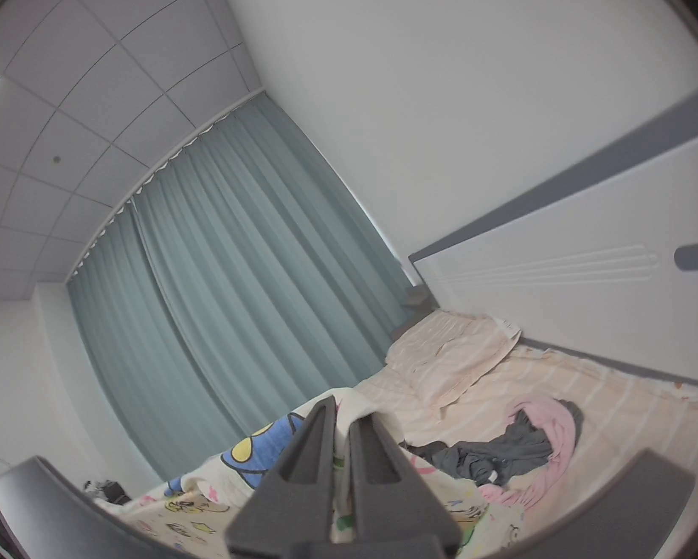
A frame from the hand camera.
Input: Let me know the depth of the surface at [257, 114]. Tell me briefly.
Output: In camera coordinates, the surface at [257, 114] has a depth of 1640 mm.
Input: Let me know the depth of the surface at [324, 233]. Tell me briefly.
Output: In camera coordinates, the surface at [324, 233] has a depth of 1594 mm.
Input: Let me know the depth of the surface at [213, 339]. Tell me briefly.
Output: In camera coordinates, the surface at [213, 339] has a depth of 1496 mm.
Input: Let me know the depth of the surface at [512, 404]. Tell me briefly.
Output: In camera coordinates, the surface at [512, 404] has a depth of 442 mm.
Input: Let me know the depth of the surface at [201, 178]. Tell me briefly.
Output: In camera coordinates, the surface at [201, 178] has a depth of 1586 mm.
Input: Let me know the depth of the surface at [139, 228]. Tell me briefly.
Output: In camera coordinates, the surface at [139, 228] has a depth of 1531 mm.
